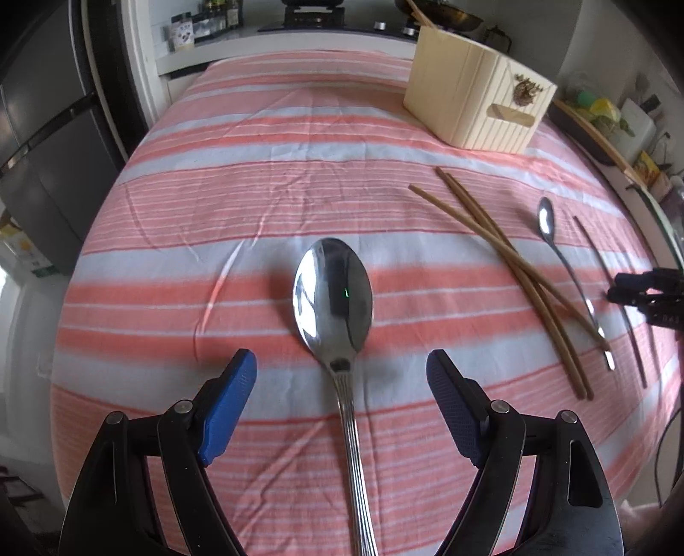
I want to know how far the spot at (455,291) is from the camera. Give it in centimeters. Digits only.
15
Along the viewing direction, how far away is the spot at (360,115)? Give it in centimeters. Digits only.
25
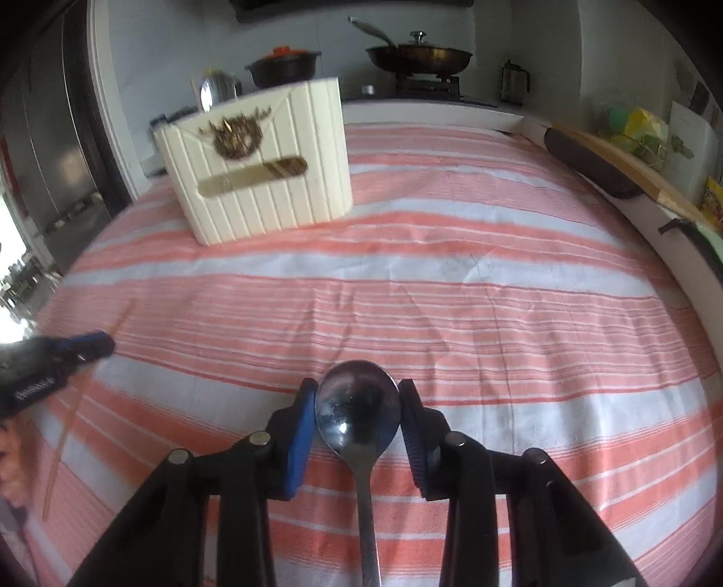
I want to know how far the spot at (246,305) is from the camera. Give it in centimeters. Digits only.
18
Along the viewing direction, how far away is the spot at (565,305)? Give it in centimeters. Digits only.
15
